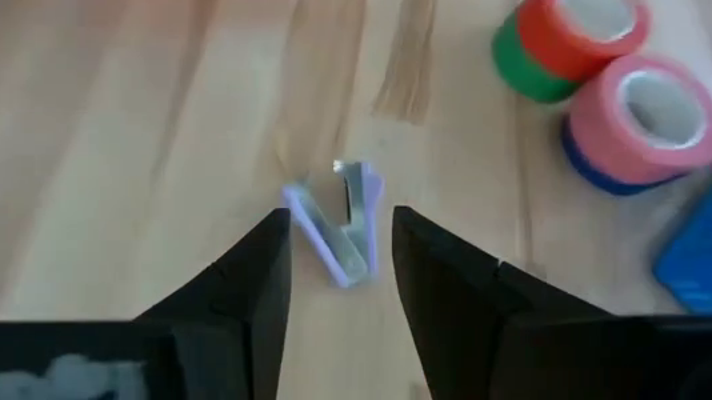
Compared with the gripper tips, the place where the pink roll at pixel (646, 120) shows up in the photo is higher.
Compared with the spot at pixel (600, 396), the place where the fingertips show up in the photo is higher.
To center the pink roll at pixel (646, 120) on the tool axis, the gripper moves 15.0 centimetres to the right and 0.0 centimetres up.
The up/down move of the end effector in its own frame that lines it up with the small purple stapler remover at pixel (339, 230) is 4.4 centimetres down.
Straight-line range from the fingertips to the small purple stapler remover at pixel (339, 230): 9.0 centimetres.
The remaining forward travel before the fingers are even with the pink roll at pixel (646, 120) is 10.5 centimetres.
